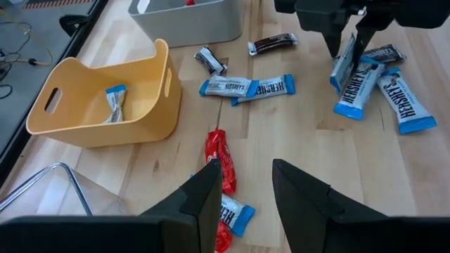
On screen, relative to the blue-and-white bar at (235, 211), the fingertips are higher.
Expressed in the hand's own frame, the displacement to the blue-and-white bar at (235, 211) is 0 cm left, 12 cm down and 11 cm forward.
